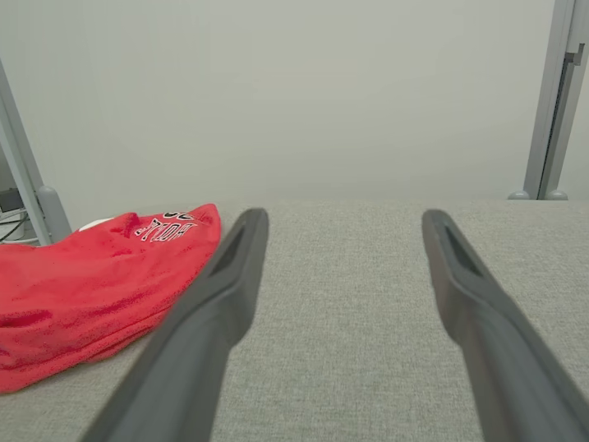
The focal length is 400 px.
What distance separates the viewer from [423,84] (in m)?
0.63

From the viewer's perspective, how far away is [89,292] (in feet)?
0.98

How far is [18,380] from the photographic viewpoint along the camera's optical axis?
0.28 meters

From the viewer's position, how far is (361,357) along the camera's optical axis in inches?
10.05

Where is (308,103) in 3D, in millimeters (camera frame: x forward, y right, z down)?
(697, 25, -205)

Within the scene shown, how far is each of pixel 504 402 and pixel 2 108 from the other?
106.3 cm

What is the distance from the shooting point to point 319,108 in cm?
69.6

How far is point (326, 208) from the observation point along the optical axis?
456 mm

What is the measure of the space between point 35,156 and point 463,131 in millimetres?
848

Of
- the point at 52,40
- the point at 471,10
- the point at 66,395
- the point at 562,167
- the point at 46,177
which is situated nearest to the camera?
the point at 66,395

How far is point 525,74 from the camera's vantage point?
0.59 meters

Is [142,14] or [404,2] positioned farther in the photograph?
[142,14]

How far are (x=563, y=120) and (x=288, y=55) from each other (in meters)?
0.48

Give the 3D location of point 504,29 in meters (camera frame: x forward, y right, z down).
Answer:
(0.564, 0.326, -0.299)

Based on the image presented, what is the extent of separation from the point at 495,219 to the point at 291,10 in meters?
0.47

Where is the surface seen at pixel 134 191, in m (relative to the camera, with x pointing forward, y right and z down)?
(0.874, -0.323, -0.062)

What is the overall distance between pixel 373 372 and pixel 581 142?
2.071ft

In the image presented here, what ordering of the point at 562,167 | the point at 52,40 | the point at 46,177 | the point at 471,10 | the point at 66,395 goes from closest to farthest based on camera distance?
the point at 66,395, the point at 471,10, the point at 562,167, the point at 52,40, the point at 46,177

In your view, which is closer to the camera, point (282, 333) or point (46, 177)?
point (282, 333)

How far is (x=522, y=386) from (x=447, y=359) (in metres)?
0.20

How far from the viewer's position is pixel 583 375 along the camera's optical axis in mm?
215

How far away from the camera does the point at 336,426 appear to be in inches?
8.69
